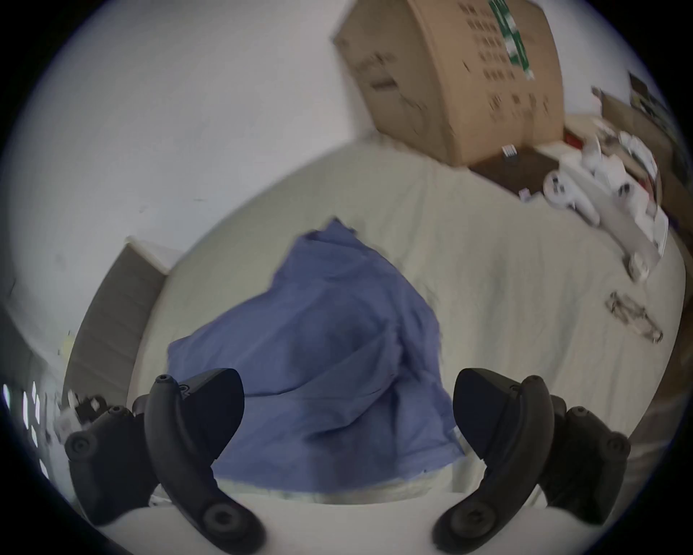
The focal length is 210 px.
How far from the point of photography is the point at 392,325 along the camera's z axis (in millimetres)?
234

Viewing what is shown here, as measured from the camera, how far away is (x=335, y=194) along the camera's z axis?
20.27 inches

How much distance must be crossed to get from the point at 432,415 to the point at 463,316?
0.123 meters

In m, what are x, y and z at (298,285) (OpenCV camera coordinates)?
(-0.082, 0.013, 0.342)

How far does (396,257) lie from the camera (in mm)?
314

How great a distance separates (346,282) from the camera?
30.8cm

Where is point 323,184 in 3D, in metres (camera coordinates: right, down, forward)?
(-0.071, -0.291, 0.592)

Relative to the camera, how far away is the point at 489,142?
34.4 centimetres

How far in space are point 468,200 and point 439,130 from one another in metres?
0.207

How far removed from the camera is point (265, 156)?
78.9 cm

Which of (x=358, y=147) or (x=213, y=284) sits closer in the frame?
(x=213, y=284)

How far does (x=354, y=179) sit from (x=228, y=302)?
460mm

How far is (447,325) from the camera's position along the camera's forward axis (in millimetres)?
225

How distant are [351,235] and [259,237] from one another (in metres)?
0.329

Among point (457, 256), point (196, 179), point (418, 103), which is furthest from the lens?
point (196, 179)

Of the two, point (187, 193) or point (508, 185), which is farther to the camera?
point (187, 193)

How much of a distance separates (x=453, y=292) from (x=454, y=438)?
175 millimetres

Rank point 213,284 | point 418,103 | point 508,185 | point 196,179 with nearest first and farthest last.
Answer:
point 508,185
point 418,103
point 213,284
point 196,179

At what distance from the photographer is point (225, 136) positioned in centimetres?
66.2

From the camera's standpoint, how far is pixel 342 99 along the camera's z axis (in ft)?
2.214

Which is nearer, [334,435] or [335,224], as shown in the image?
[334,435]

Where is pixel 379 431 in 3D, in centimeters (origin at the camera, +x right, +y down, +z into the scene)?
(3.4, 16.0, 17.3)

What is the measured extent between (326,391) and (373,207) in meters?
0.356
